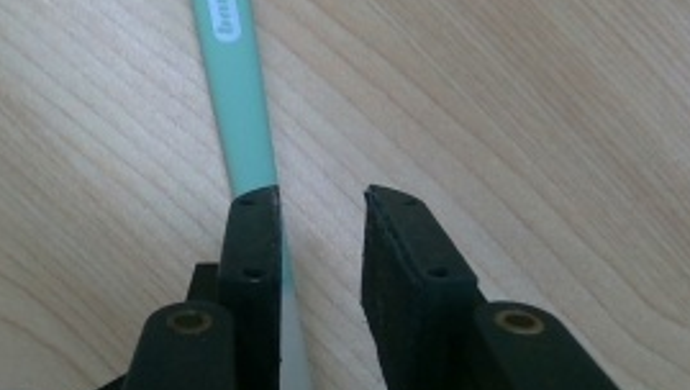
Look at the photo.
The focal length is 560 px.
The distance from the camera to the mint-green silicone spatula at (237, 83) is 140mm.
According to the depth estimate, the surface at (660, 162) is 167mm from the camera.
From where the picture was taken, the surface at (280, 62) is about 149mm away.
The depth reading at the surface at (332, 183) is 147mm.
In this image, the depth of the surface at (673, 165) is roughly 167mm.
